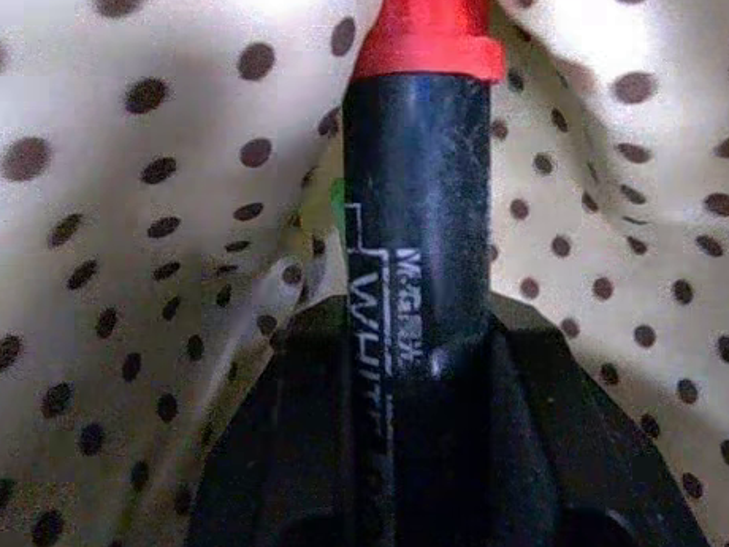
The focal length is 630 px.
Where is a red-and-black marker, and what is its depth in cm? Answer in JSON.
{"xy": [416, 107], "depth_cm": 7.6}
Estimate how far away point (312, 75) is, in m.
0.073
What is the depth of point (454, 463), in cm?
8.2
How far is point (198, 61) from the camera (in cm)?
6.2
